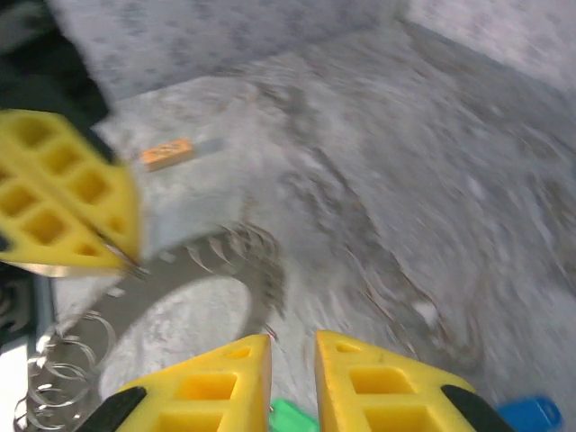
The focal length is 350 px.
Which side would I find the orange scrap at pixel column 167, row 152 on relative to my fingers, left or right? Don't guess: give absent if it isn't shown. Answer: Left
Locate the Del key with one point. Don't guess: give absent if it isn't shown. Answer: absent
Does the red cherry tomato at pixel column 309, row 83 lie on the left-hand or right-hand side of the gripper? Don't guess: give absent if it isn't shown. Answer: absent
